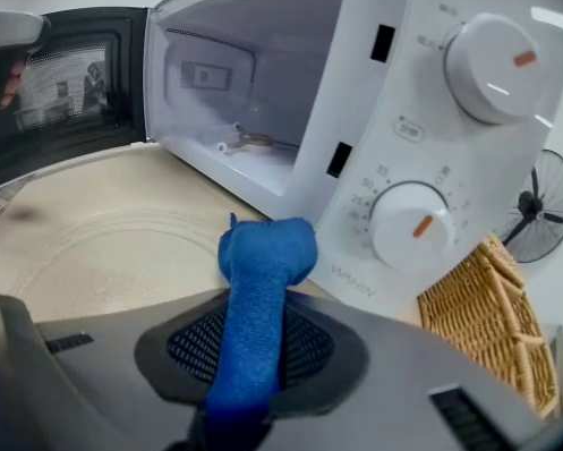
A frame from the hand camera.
1. Looking at this photo, what's the depth of pixel <119, 175>?
17.5 centimeters.
2. camera to the cloth located at <262, 278> distance pls
9.5 centimeters.
3. Work out how far pixel <303, 346> is from the camera's viewpoint.
7.8 centimeters.
4. I want to know how far the plate located at <114, 255> is from the camera.
10.7 centimeters.
5. The cloth located at <262, 278> is how far from pixel <316, 270>?
5.1 centimeters.
6. Can you tell how far pixel <316, 270> is from the camera?
13.0 centimeters.
